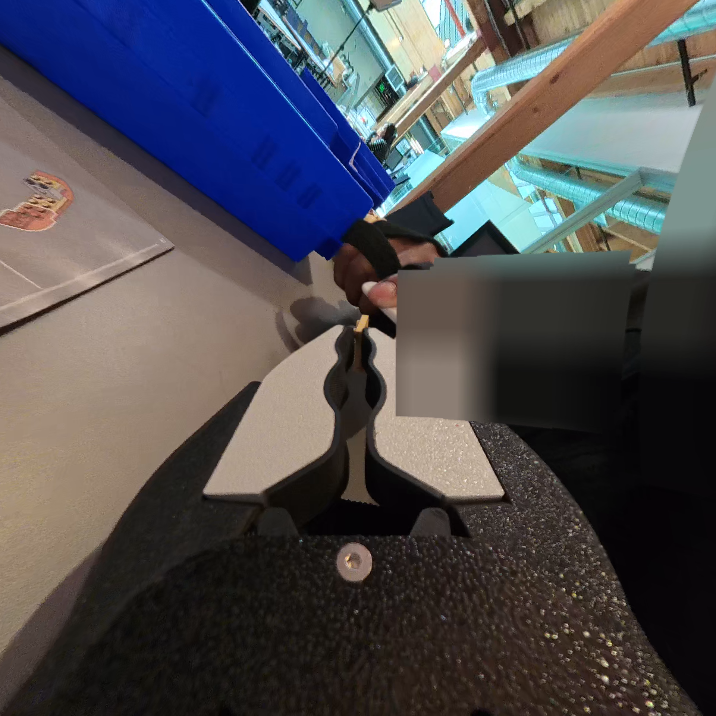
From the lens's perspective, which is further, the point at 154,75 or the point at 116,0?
the point at 154,75

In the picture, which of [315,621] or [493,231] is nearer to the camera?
[315,621]

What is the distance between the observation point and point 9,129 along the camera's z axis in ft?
0.494

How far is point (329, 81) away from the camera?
16.116 ft

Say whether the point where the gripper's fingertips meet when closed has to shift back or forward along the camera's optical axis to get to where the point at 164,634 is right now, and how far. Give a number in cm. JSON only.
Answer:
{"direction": "back", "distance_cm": 10.1}

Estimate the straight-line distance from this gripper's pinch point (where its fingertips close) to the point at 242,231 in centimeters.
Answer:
19.9

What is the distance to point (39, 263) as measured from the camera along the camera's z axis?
12.8 cm

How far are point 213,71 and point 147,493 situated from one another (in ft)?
0.829

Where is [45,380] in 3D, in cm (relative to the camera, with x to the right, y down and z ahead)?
(-11.5, 0.8, 11.0)

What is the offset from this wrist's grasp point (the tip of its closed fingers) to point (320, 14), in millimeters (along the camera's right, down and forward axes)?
(-587, -5376, 4567)

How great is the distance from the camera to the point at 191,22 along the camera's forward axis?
0.174 m

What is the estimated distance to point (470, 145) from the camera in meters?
1.466

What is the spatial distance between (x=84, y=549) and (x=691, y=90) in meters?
4.224

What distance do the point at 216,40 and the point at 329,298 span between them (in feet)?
0.687

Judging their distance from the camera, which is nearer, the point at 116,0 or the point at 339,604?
the point at 339,604

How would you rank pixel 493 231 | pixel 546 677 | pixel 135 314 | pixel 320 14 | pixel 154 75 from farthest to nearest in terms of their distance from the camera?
pixel 320 14 > pixel 493 231 > pixel 154 75 > pixel 135 314 > pixel 546 677

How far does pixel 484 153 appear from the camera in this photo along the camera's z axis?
4.831ft

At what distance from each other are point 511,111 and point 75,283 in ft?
6.077

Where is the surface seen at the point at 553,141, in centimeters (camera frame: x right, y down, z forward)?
(247.4, -273.3, 379.2)

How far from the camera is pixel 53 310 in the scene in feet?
0.408

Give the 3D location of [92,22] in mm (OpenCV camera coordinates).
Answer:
(-151, -191, 171)

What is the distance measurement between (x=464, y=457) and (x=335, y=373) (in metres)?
0.046

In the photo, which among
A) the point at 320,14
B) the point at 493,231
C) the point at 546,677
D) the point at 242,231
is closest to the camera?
the point at 546,677

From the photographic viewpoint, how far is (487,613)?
4.4cm

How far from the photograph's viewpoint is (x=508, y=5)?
4.159m

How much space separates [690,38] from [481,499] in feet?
15.270

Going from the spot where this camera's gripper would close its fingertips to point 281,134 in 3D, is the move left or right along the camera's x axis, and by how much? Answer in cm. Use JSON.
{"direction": "left", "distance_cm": 5.6}
